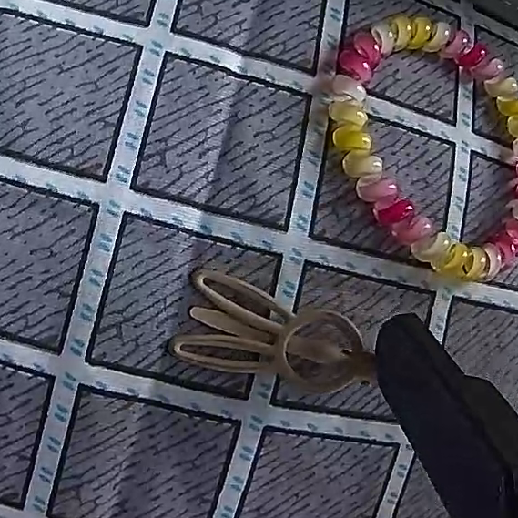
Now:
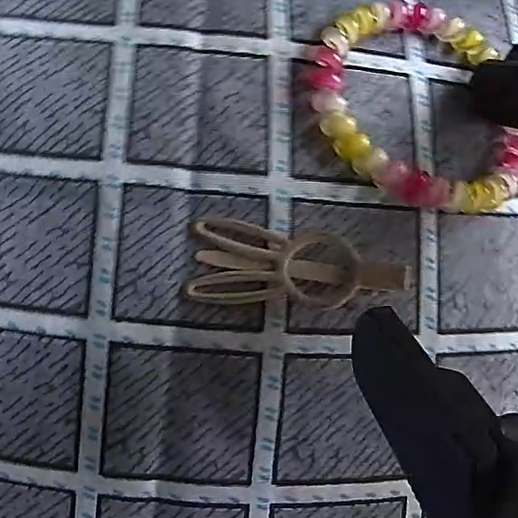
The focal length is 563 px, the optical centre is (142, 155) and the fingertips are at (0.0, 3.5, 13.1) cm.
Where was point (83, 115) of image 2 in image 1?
[93, 125]
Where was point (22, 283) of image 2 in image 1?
out of view
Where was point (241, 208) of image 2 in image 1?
[249, 263]
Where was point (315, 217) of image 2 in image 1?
[326, 285]
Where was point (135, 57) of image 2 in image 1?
[162, 68]
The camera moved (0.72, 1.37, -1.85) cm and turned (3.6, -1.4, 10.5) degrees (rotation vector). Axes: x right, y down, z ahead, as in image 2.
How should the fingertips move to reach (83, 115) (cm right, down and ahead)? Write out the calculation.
Match in image 1: (93, 125)
Lens distortion: small
With the camera's turn undone = (93, 125) rotated by (-3.6, 1.4, -10.5) degrees = (105, 168)
Disparity in y = 168 - 115 = 53 px
Pixels from centre = 168 - 155 = 13 px
Depth = (focal length * move down - pixels from centre * move ahead) / disparity = (563 * 1.37 - 13 * (-1.85)) / 53 = (771.31 - (-24.05)) / 53 = 795.36 / 53 = 15.0 cm
Right of the camera = (x - centre x) * depth / focal length = (83 - 142) * 15.0 / 563 = -1.6 cm
Down from the camera = (y - centre y) * depth / focal length = (115 - 155) * 15.0 / 563 = -1.1 cm
Offset = (right, down, depth) - fingertips = (-1.6, -1.1, 15.0) - (0.0, 3.5, 13.1) = (-1.6, -4.6, 1.9) cm
Is that point where the fingertips would close? no
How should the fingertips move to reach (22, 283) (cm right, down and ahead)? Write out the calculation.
Match in image 1: out of view, so can't triangulate
Depth by eye ~ 13.6 cm
Right of the camera = (x - centre x) * depth / focal length = (22 - 142) * 13.6 / 563 = -2.9 cm
Down from the camera = (y - centre y) * depth / focal length = (283 - 155) * 13.6 / 563 = 3.1 cm
Offset = (right, down, depth) - fingertips = (-2.9, 3.1, 13.6) - (0.0, 3.5, 13.1) = (-2.9, -0.4, 0.5) cm
Is that point where the fingertips would close? maybe
